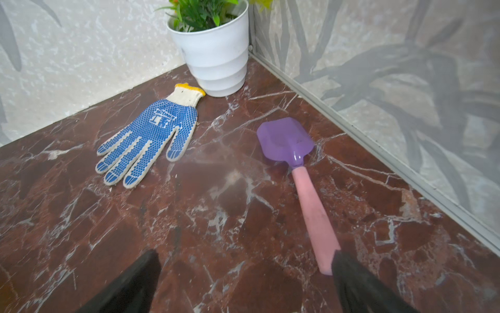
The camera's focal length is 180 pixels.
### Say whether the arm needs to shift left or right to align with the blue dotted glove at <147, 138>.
left

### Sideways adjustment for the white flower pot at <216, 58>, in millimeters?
48 left

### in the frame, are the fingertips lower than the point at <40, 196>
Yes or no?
yes

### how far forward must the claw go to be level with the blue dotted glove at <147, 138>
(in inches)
8.8

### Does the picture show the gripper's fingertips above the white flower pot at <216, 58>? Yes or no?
no

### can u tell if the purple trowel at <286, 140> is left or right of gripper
right

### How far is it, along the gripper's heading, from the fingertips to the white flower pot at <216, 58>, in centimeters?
24.6

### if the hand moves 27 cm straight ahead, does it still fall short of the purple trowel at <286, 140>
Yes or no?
no

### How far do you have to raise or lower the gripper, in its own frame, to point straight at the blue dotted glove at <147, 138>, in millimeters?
22 down

